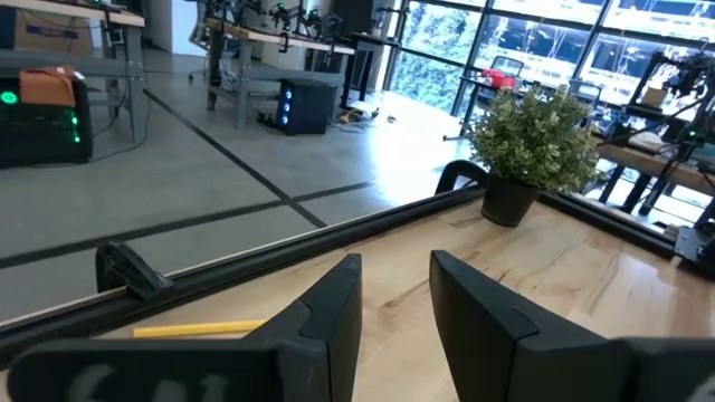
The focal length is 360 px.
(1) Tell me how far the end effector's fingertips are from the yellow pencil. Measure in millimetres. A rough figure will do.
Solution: 227 mm.
